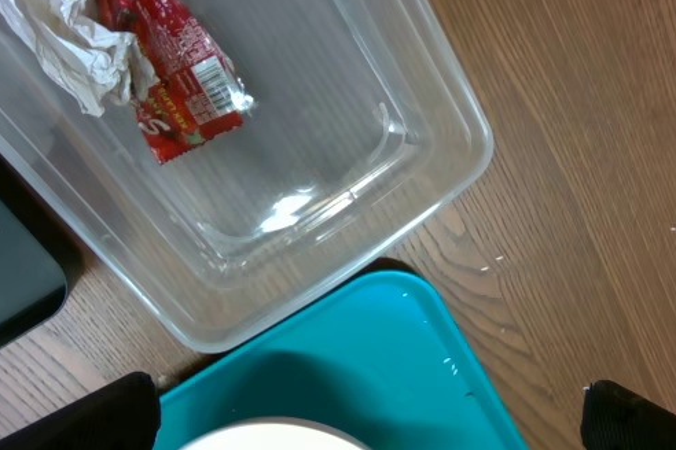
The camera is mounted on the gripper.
which way in the cam pic up or down so the jaws face the red wrapper
Tell me briefly.
It's up.

How far forward must the end effector still travel before its fingertips come level with the red wrapper? [centimeters] Tell me briefly.
Roughly 19.8 centimeters.

Is the red wrapper on the gripper's right or left side? Tell me briefly.
Left for the red wrapper.

